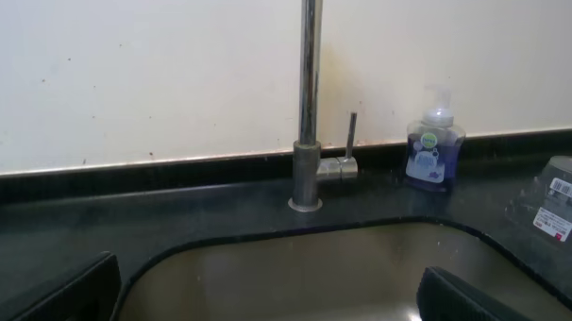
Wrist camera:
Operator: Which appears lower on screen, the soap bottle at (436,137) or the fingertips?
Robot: In the image, the fingertips appear lower than the soap bottle at (436,137).
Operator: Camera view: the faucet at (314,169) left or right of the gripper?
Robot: Confirmed: right.
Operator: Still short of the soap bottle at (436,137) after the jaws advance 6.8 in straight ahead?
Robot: yes
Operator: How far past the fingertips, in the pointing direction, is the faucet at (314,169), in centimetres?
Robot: Approx. 28.9 cm.
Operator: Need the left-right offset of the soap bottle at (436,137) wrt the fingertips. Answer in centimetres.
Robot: Should be 24.0 cm right.
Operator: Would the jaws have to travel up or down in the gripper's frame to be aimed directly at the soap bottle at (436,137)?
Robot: The gripper should go down.
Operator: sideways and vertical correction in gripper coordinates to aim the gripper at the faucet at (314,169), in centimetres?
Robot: Move the gripper 5.5 cm right and 11.8 cm down.
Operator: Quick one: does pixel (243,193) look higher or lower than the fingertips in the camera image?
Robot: In the camera image, pixel (243,193) appears higher than the fingertips.
